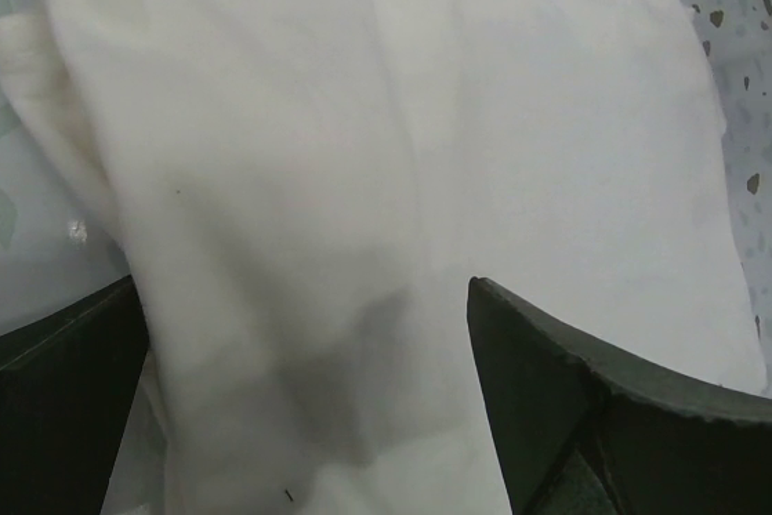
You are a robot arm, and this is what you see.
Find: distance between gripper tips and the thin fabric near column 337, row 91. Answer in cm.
6
